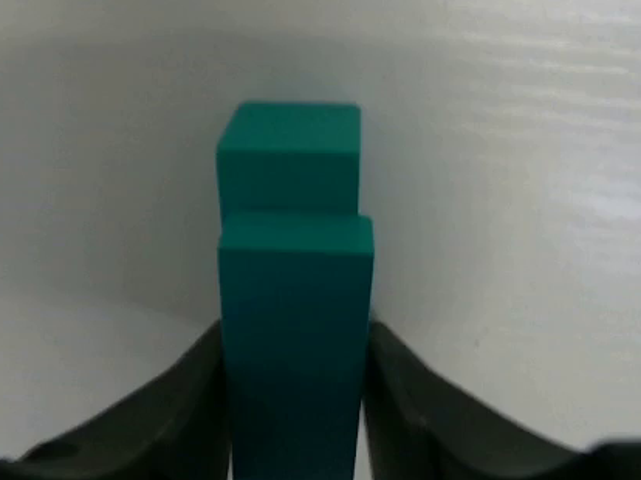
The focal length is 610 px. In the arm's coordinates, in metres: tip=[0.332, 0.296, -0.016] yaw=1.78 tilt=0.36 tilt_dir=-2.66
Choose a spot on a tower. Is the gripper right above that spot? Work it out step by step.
Tower: pixel (291, 265)
Spot straight below the gripper: (300, 329)
Offset right in the image ~ 0.002 m
Offset up in the image ~ 0.039 m
Image right, in the arm's axes = (cos(yaw), sin(yaw)) = (cos(1.78), sin(1.78)) = (-0.208, 0.978)
Image up, in the arm's axes = (-sin(yaw), cos(yaw)) = (-0.978, -0.208)
Move = offset right * image right + offset up * image up = 0.002 * (-0.208, 0.978) + 0.039 * (-0.978, -0.208) = (-0.039, -0.006) m
New position = tip + move = (0.332, 0.296) + (-0.039, -0.006) = (0.293, 0.290) m
Length of the move = sqrt((-0.039)**2 + (-0.006)**2) = 0.039 m
Lined up (within 0.02 m)? 0.039 >= 0.02, so no
